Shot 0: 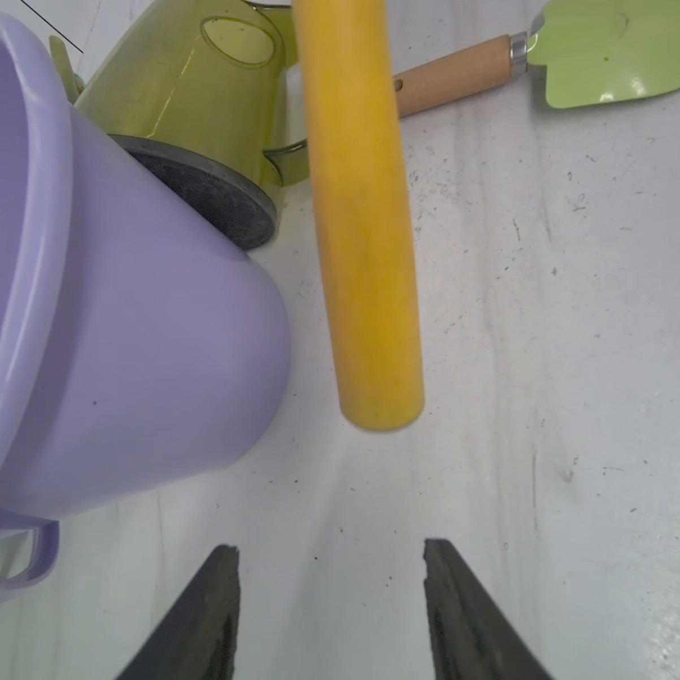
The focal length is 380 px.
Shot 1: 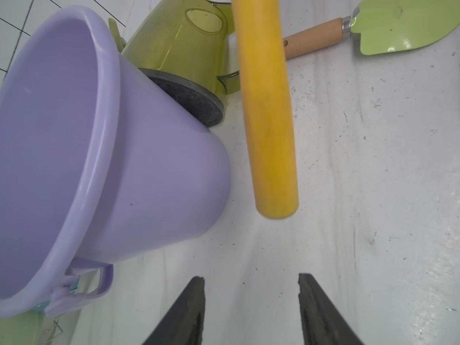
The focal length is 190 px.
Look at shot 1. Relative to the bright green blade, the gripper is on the left.
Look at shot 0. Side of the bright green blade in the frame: right.
